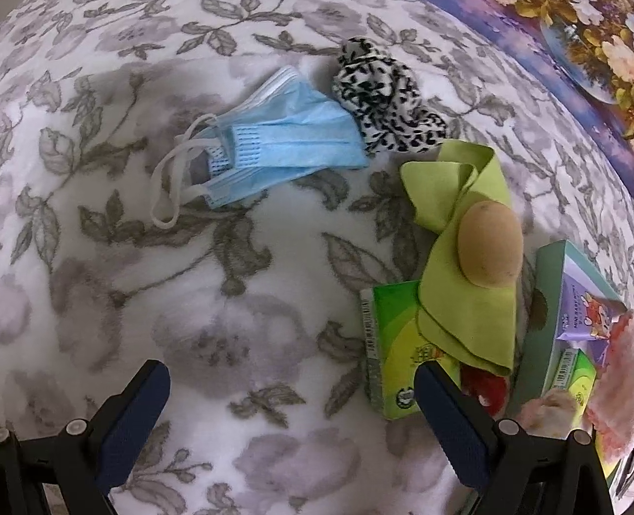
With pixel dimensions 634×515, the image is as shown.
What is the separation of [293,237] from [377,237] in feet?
0.157

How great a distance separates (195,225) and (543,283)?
238 mm

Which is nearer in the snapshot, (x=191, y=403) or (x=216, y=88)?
(x=191, y=403)

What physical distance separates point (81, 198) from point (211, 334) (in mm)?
113

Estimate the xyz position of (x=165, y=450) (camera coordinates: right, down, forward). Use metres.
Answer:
(-0.076, 0.099, 0.119)

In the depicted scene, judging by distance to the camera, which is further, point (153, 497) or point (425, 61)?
point (425, 61)

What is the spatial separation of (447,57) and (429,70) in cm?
4.9

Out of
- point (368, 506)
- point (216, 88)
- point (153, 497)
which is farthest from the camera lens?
point (216, 88)

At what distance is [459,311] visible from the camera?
0.470 feet

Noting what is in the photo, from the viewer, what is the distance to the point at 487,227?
5.78 inches

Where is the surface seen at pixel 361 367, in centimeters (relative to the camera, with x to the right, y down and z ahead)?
(2.4, 5.7, 15.1)

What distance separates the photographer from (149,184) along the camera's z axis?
0.148m

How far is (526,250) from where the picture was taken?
199 millimetres

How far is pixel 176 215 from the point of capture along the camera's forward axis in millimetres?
138

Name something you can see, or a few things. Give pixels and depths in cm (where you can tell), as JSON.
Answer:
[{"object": "flower painting", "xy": [564, 36]}, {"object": "spotted scrunchie", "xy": [385, 97], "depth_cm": 14.0}, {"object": "green tissue pack", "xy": [390, 334], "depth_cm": 13.4}, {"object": "tan sponge", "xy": [488, 244], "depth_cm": 14.6}, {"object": "blue mask", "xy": [276, 145], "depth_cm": 13.5}, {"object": "green cloth", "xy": [469, 305], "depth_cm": 14.7}]

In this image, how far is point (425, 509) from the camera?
0.139 metres

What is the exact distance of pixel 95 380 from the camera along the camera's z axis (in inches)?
4.66

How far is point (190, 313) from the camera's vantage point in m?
0.139
